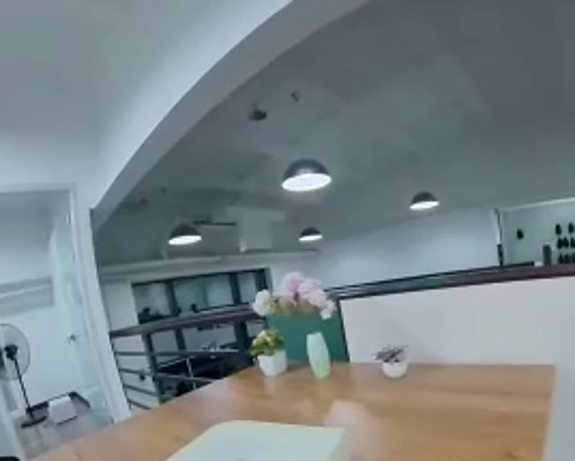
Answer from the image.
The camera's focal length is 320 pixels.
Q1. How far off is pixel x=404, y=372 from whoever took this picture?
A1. I'd say 26.7 inches.

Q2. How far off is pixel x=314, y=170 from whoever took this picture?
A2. I'd say 133.8 inches.

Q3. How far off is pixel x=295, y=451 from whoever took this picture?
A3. I'd say 13.0 inches.

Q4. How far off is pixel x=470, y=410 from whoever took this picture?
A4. I'd say 16.7 inches.

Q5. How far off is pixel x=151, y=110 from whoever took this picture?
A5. I'd say 86.6 inches.

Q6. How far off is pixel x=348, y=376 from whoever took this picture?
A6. I'd say 30.8 inches.

